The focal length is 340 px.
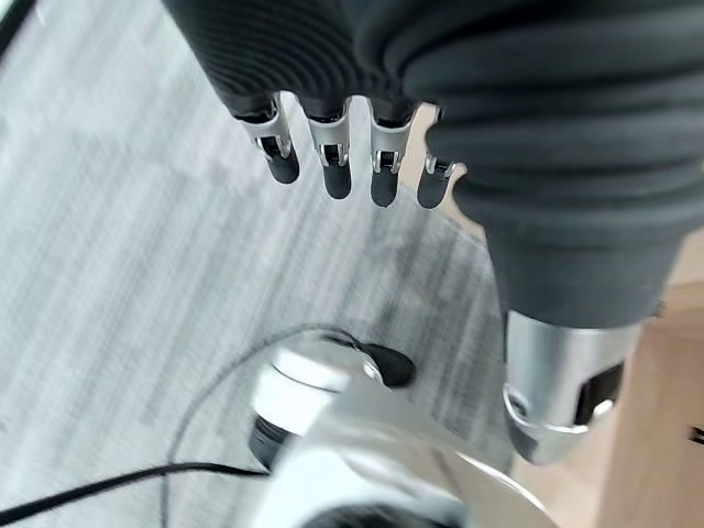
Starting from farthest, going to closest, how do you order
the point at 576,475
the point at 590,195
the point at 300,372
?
the point at 576,475
the point at 300,372
the point at 590,195

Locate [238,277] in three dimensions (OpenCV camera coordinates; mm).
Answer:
(-212, -9, 598)

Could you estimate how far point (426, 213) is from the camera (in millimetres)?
631

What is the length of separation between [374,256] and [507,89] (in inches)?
22.27

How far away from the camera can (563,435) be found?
80mm

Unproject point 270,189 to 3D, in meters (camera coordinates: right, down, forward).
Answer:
(-0.163, -0.169, 0.624)

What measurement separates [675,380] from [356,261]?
507 millimetres

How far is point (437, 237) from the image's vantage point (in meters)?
0.62

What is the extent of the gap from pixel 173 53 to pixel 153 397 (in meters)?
0.63

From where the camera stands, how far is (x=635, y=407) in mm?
493

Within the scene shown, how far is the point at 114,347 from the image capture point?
0.57 meters

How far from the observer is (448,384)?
583mm

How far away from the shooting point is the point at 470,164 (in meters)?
0.06

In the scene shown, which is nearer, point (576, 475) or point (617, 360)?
point (617, 360)

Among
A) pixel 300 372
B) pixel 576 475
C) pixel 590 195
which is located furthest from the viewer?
pixel 576 475

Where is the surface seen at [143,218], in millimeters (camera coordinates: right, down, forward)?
(-380, -114, 606)

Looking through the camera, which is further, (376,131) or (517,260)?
(376,131)

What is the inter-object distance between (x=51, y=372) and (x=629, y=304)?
0.76 meters

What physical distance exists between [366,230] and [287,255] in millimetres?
149

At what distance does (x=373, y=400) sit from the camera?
19.7 centimetres

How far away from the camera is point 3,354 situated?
561 mm

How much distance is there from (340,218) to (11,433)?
0.64 meters

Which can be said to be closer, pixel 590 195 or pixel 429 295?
pixel 590 195
